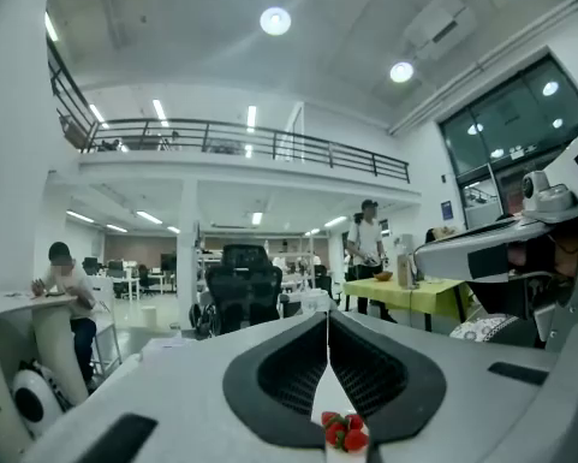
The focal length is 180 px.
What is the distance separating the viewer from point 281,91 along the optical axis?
12.853 feet

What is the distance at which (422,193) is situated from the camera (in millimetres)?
4201

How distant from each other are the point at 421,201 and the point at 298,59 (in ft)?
16.264

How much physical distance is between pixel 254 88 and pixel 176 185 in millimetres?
2929

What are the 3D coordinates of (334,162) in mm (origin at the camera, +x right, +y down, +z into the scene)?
(1043, -1622, 4002)

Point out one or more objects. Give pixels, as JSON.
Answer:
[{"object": "strawberries", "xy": [344, 432]}]

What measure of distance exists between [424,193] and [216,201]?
5397 millimetres

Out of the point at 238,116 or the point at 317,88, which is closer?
the point at 317,88

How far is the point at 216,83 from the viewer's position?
11.599ft

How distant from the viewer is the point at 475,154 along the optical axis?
2.814 m

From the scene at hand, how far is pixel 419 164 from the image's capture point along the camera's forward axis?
4.205 m

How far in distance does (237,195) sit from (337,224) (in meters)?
3.382

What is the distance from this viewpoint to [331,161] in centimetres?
389.0

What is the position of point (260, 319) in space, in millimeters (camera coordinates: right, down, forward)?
(-217, 621, 1243)

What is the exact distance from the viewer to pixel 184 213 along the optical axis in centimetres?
278.1

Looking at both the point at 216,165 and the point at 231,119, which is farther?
the point at 231,119

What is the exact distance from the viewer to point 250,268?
119.8 centimetres

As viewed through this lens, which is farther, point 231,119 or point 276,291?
point 231,119
